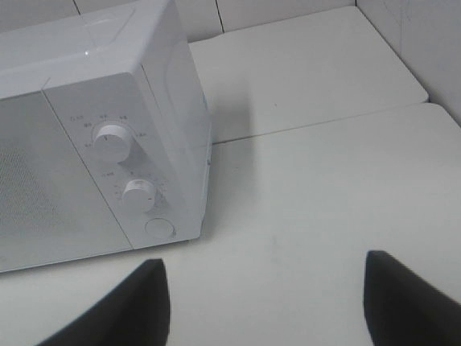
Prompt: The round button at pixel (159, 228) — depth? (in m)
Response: Somewhere near 0.481 m.

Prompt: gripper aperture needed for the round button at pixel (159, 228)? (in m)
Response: My estimate is 0.033 m.

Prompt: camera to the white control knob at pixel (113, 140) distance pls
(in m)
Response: Roughly 0.393 m.

